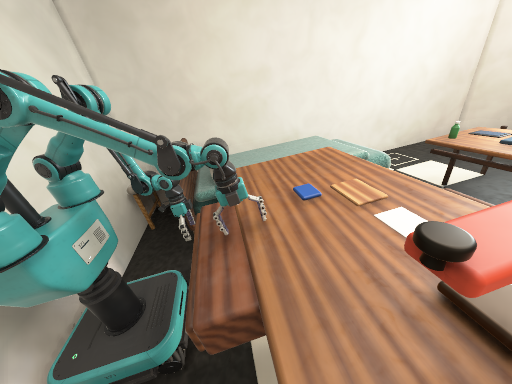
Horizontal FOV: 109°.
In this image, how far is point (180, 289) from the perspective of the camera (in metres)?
1.076

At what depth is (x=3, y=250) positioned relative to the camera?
0.481 m

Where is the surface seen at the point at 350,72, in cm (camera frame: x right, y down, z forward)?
(120.7, -152.6, 234.2)

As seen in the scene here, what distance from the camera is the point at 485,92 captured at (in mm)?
2695

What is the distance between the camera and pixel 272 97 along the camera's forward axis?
226.0 centimetres

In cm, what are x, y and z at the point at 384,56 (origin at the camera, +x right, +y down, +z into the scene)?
(164.8, -173.8, 235.2)

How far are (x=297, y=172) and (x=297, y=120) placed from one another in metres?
1.792

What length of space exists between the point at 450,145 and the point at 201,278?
2.081 metres

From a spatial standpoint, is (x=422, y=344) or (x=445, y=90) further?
(x=445, y=90)

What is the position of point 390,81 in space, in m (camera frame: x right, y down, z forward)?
(1.844, -1.515, 2.514)

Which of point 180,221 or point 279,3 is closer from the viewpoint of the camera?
point 180,221

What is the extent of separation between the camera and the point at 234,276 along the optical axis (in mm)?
460

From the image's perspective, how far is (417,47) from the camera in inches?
94.39

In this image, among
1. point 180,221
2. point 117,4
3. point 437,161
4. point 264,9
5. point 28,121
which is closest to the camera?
point 28,121

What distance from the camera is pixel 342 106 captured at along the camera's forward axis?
8.243 ft

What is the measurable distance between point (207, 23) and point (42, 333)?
2605 millimetres

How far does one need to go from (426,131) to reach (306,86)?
2318mm

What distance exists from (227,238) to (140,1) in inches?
92.83

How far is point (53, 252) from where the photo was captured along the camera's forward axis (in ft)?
1.977

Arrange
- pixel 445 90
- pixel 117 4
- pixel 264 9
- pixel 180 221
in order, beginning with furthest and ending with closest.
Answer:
pixel 445 90, pixel 264 9, pixel 117 4, pixel 180 221

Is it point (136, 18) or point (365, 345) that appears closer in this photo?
point (365, 345)

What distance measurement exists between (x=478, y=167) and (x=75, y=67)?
14.034ft

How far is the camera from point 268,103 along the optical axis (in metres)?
2.280
